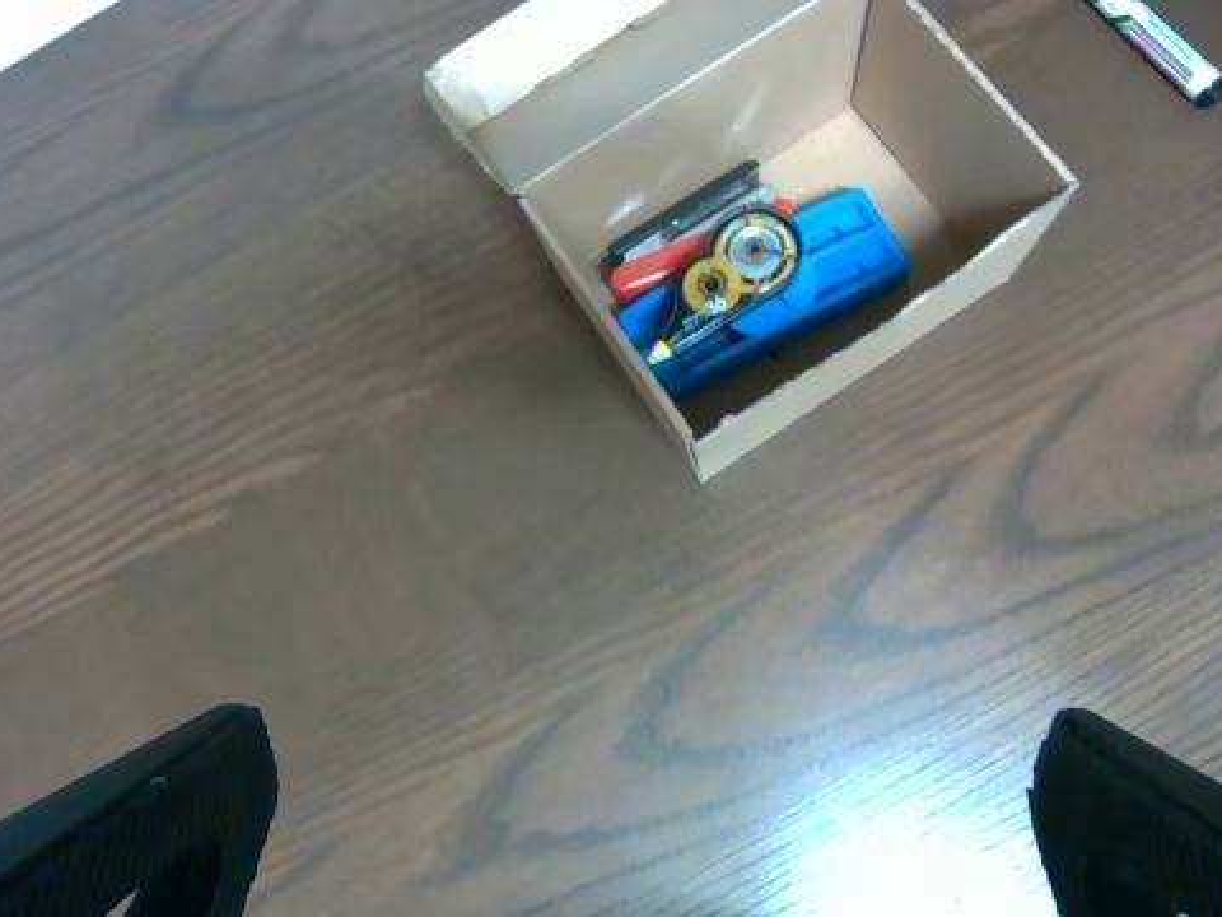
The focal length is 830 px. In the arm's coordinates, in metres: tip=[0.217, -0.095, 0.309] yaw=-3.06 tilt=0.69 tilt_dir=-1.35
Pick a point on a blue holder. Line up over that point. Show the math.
Blue holder: at (856, 263)
Where the gripper would land: (715, 671)
Gap right in the image ≈ 0.072 m
Gap up in the image ≈ 0.199 m
Image right, in the arm's axes = (cos(yaw), sin(yaw)) = (cos(-3.06), sin(-3.06)) = (-0.997, -0.082)
Image up, in the arm's axes = (-sin(yaw), cos(yaw)) = (0.082, -0.997)
Move = gap right · image right + gap up · image up = 0.072 · (-0.997, -0.082) + 0.199 · (0.082, -0.997) = (-0.055, -0.204) m
Target = tip + move = (0.217, -0.095) + (-0.055, -0.204) = (0.162, -0.299) m
Length of the move = √((-0.055)² + (-0.204)²) = 0.211 m
Already lined up (within 0.02 m)? 0.211 ≥ 0.02, so no
